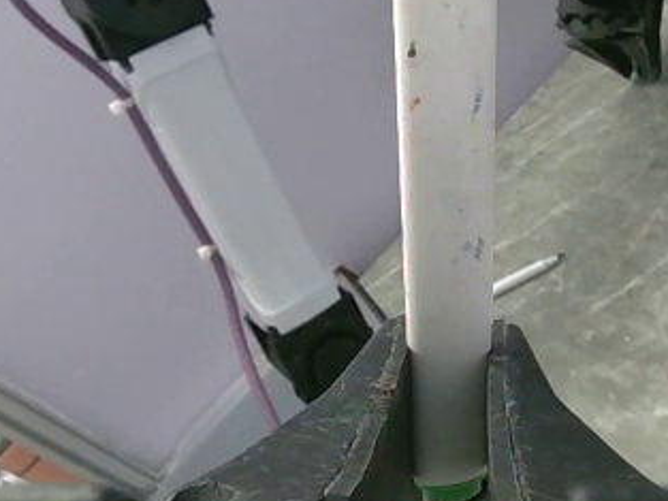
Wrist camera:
From where the picture was taken, pixel column 447, row 169 is about 11.4 centimeters away.
Between pixel column 293, row 41 and pixel column 649, row 461, the one closer to the camera is pixel column 649, row 461.
The estimated depth of pixel column 613, row 369 from the camera is 53.5 centimeters.
The distance separating pixel column 447, row 169 and pixel column 293, row 41 is roughly 72.3 centimeters.
The distance of pixel column 649, row 461 from pixel column 107, row 361 is about 55.8 centimeters.
From the viewpoint of this photo, pixel column 188, row 310 is 86.7 centimeters away.
